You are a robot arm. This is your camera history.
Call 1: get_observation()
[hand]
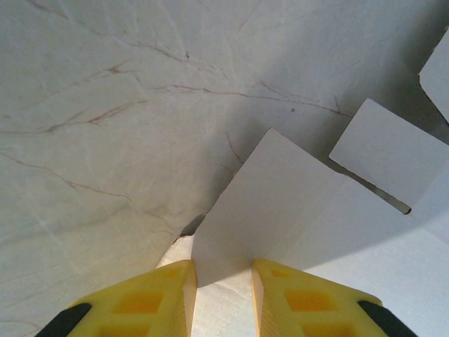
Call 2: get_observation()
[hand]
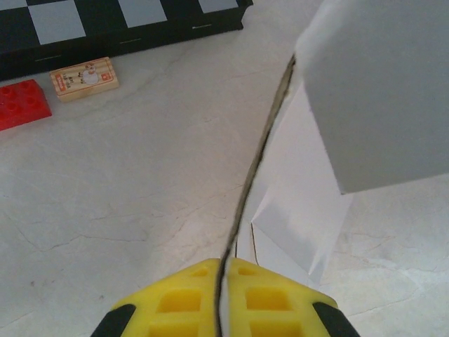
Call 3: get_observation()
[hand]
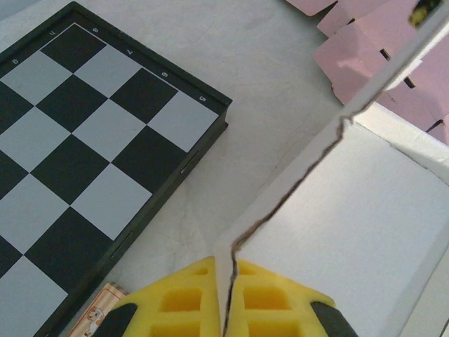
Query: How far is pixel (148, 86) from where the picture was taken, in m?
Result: roughly 0.225 meters
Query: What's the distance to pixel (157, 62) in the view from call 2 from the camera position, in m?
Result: roughly 0.308 meters
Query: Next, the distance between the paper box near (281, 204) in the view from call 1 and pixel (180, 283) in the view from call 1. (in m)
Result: roughly 0.042 meters
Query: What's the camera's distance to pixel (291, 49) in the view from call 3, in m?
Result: roughly 0.301 meters
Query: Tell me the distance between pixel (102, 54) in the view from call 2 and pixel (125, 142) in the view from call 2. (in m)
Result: roughly 0.096 meters
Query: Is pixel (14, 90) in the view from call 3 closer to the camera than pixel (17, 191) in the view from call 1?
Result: no
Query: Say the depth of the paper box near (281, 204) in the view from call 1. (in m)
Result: roughly 0.094 meters
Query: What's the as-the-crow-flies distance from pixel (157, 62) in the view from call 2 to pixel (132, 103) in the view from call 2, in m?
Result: roughly 0.056 meters
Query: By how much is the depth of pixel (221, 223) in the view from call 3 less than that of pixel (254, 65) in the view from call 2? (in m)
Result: 0.104 meters
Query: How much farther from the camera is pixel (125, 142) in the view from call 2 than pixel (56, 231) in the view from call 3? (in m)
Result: 0.104 meters
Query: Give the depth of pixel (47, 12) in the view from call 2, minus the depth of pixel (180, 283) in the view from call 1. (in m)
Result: 0.179 meters
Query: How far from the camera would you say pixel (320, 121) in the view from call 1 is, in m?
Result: roughly 0.096 meters
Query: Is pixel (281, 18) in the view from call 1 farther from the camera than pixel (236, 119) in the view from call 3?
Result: no
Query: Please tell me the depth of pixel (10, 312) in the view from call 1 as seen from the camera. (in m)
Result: roughly 0.075 meters
